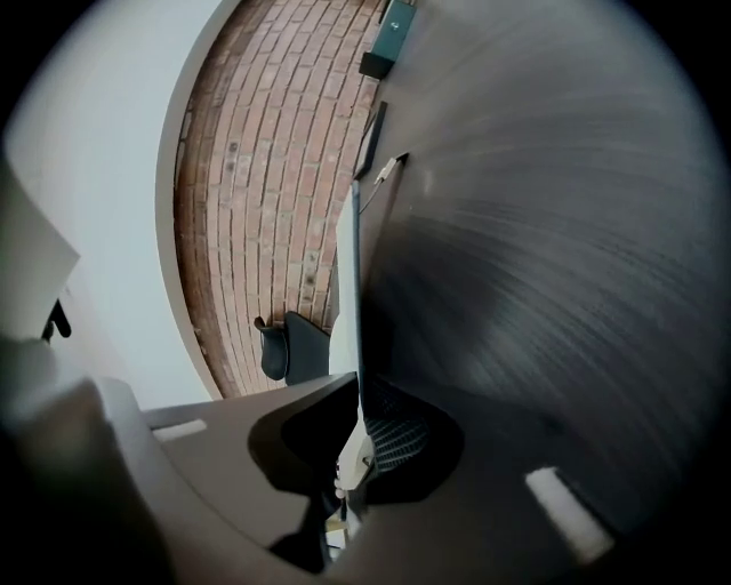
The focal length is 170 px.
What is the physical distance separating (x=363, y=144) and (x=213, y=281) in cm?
77.2

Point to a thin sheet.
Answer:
[354,286]

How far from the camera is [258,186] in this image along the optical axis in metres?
0.49

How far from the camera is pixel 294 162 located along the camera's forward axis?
0.47 m

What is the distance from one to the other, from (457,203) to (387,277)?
0.09m

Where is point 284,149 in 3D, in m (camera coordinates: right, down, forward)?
(-0.263, -0.465, 0.446)

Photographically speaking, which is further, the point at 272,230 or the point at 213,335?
the point at 213,335

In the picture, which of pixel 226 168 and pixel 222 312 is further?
pixel 222 312

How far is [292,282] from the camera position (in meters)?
0.67

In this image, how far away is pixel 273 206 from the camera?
528 mm

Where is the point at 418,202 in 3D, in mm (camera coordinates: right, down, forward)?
(40, -63, 115)

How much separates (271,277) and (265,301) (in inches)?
4.86

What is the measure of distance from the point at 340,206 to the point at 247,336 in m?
0.77

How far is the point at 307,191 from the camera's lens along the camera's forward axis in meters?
0.53

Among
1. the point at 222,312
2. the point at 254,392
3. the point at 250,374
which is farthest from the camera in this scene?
the point at 254,392

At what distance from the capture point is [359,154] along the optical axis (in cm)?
48.0

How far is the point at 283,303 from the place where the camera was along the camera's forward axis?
2.332 feet

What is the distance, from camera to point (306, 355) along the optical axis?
62.7cm
